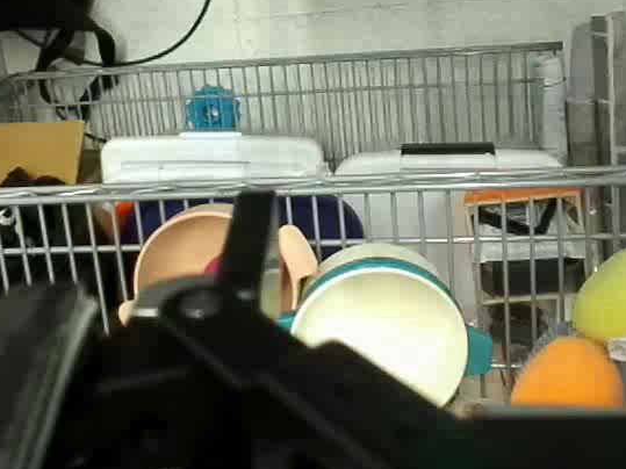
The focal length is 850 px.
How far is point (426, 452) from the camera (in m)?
0.083
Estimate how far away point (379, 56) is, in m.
1.260
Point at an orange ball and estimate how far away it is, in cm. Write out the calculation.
Position in the image: (571, 377)
Edges: (523, 370), (618, 373)
Span in pixels = sqrt((618 - 523)**2 + (373 - 370)**2) = 95 px
Physical span ~ 6.0 cm
Depth = focal length * physical span / span in pixels = 850 * 6.0 / 95 = 53.7 cm
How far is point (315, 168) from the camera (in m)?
1.084
